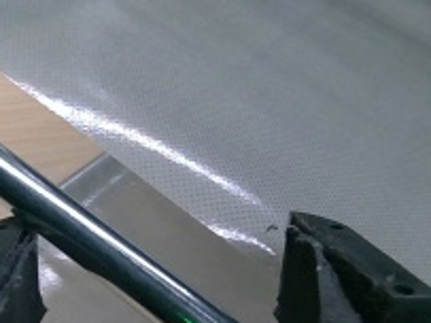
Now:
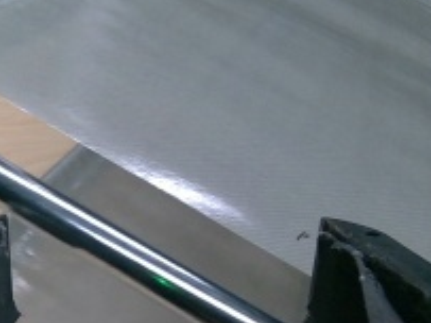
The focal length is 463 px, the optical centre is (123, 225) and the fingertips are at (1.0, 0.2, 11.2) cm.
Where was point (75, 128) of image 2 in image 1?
[288, 188]
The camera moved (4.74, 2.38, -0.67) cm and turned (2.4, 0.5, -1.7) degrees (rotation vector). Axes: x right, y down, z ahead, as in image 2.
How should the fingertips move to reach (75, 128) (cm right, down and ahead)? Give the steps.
Same point in image 1: (288, 188)
Lens distortion: small
Corrected for the turn = (288, 188) rotated by (-2.4, -0.5, 1.7) degrees = (284, 212)
Shift in x = 284 − 75 = 209 px
Pixels from centre = 284 − 123 = 161 px
Depth = (focal length × move right − pixels from centre × move ahead) / shift = (463 × 4.74 − 161 × (-0.67)) / 209 = (2194.62 − (-107.87)) / 209 = 2302.49 / 209 = 11.0 cm
Right of the camera = (x − centre x) × depth / focal length = (75 − 123) × 11.0 / 463 = -1.1 cm
Down from the camera = (y − centre y) × depth / focal length = (128 − 225) × 11.0 / 463 = -2.3 cm
From the fingertips = (right, down, depth) − fingertips = (-1.1, -2.3, 11.0) − (1.0, 0.2, 11.2) = (-2.1, -2.5, -0.2) cm
Between the fingers? no
